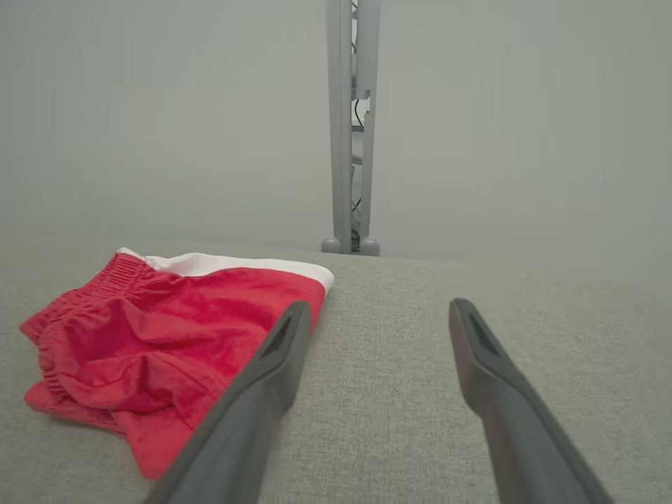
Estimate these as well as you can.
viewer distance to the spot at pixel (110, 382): 183 millimetres
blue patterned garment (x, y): can't see any blue patterned garment
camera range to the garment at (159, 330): 211 millimetres
